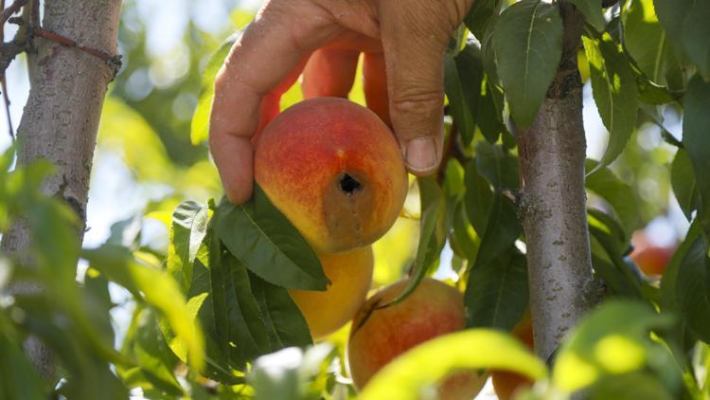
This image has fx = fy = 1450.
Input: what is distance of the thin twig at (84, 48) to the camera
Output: around 25.6 in
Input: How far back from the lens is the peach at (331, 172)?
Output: around 26.0 in
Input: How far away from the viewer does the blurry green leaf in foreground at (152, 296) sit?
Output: around 17.4 in
